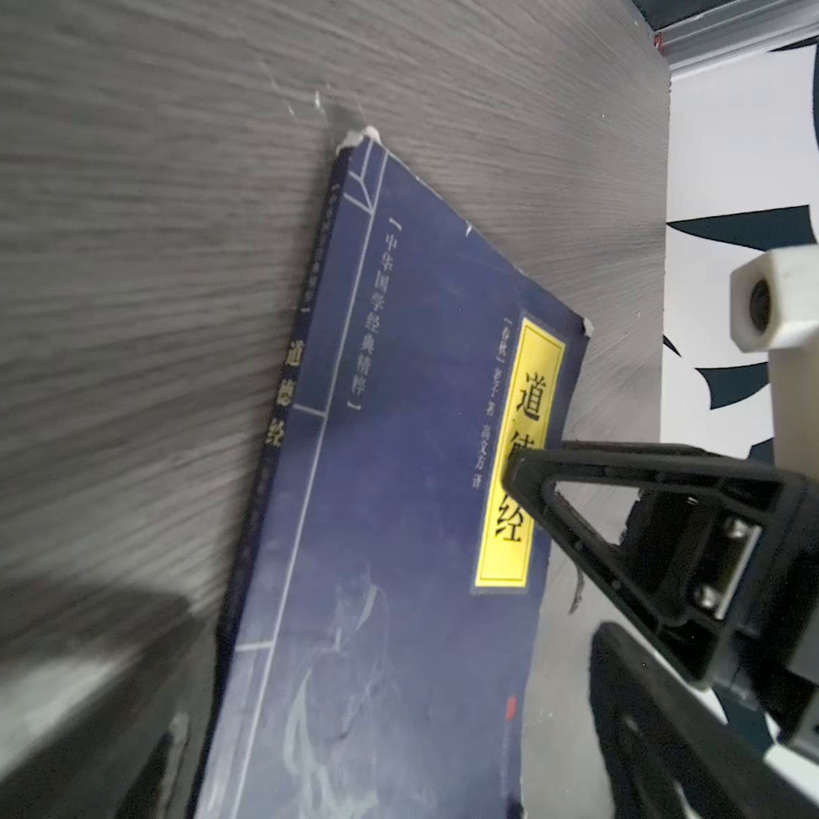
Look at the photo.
| TCP centering move for the yellow label | Right: 6 cm, up: 2 cm |
| fingertip plane to the yellow label | 12 cm |
| jaw tips to the book forward along the gripper's axis | 4 cm |
